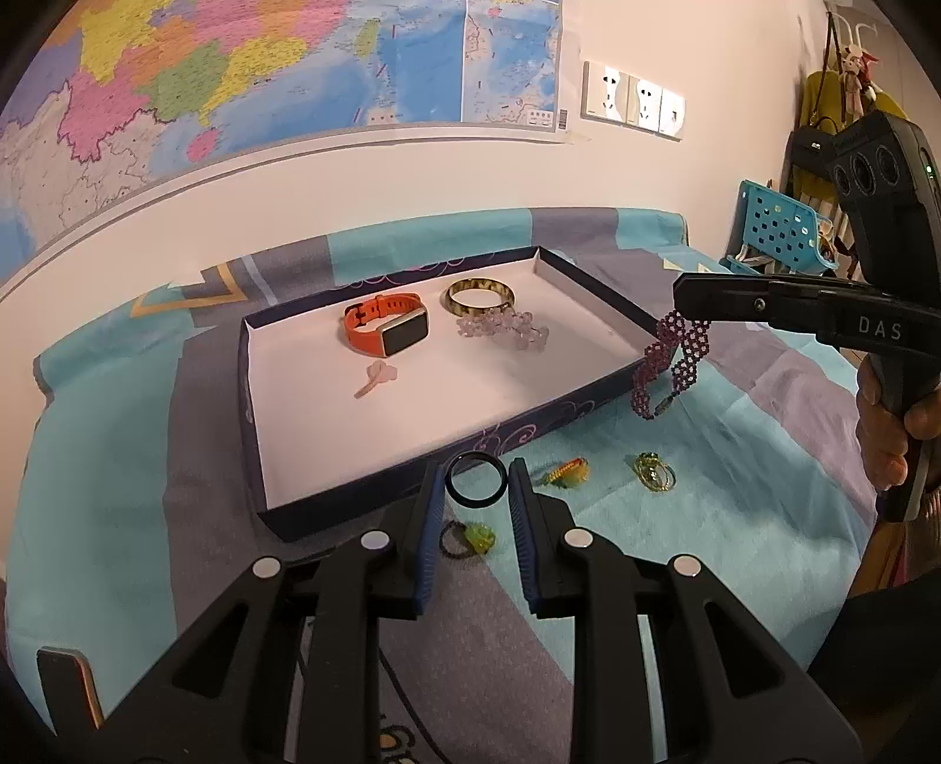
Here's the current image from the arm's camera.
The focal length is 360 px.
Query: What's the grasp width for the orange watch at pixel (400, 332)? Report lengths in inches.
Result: 2.4 inches
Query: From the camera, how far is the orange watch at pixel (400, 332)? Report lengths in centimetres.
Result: 25.3 centimetres
